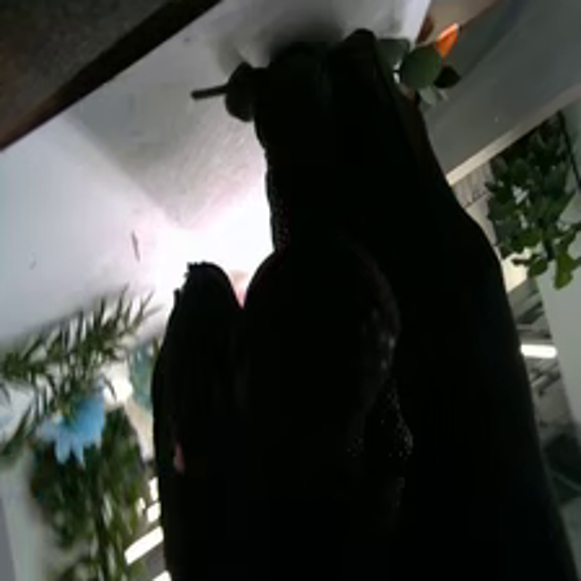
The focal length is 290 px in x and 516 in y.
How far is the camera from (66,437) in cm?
22.8

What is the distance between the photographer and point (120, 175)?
0.084 metres

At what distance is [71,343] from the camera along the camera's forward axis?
138 mm

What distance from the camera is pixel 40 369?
127mm

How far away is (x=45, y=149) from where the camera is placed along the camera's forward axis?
6.4cm

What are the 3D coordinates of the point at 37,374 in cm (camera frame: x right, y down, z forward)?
(-11.5, 2.2, 13.0)

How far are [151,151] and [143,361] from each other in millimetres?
183

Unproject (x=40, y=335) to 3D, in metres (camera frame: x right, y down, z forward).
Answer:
(-0.111, 0.012, 0.128)

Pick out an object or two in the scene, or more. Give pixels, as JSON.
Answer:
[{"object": "leafy sprig", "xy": [418, 68]}]

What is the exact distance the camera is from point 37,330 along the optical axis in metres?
0.123

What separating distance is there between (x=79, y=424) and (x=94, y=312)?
5.11 inches

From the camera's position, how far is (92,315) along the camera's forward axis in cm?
14.1

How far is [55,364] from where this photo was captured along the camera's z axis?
0.431 feet

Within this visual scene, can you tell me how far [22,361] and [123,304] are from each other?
41 mm
